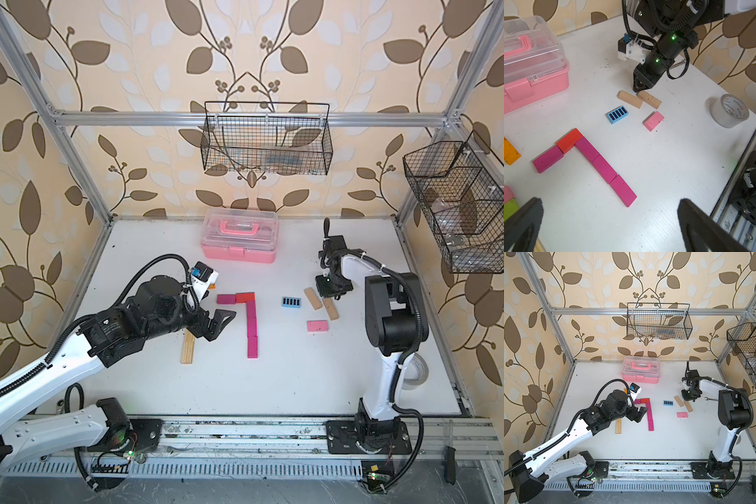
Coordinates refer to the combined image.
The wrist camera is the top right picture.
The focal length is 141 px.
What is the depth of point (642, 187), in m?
0.326
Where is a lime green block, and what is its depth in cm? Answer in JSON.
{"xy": [507, 209], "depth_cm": 25.8}
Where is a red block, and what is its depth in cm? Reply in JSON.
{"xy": [569, 141], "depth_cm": 33.5}
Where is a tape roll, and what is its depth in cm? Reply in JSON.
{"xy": [729, 111], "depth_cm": 45.2}
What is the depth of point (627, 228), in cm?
28.5
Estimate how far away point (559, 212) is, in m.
0.279
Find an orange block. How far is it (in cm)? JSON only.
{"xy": [506, 150], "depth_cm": 30.4}
